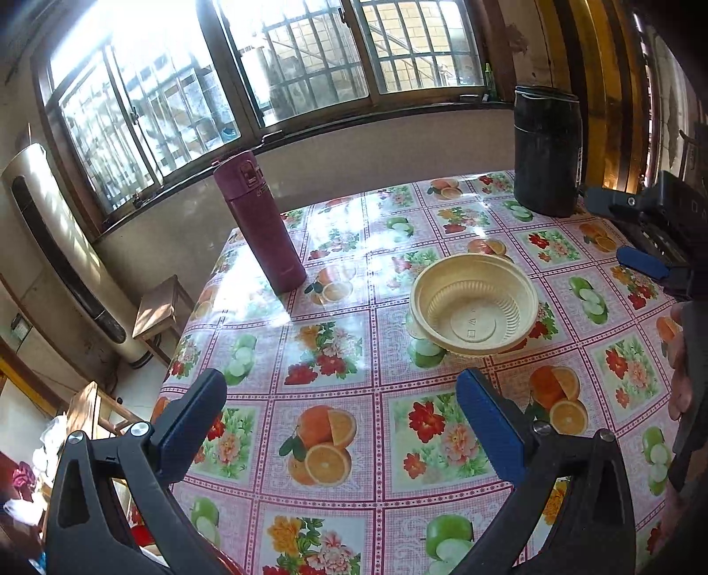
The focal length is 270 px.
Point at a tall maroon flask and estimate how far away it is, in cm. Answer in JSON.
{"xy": [259, 221], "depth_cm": 36.3}
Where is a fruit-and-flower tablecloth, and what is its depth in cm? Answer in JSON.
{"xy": [336, 425], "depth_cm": 25.6}
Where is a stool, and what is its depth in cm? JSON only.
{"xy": [162, 305], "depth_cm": 110.3}
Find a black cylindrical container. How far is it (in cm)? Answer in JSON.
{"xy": [547, 151], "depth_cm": 32.9}
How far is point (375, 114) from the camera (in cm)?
100.6
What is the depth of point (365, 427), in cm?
24.6
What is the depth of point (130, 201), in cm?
127.0
